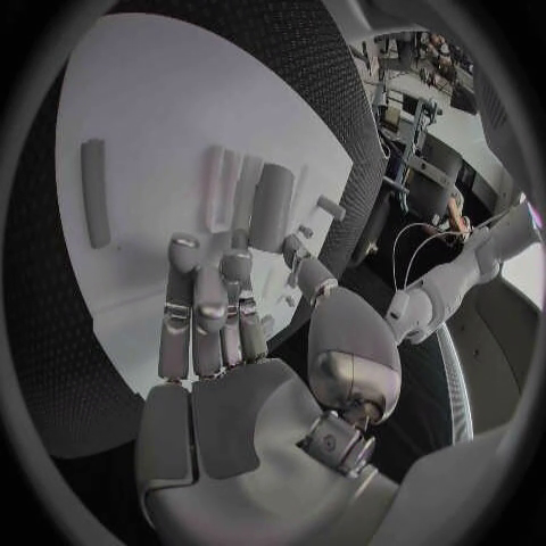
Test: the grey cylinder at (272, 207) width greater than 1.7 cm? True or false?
True.

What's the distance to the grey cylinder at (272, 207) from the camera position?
11.8 cm.

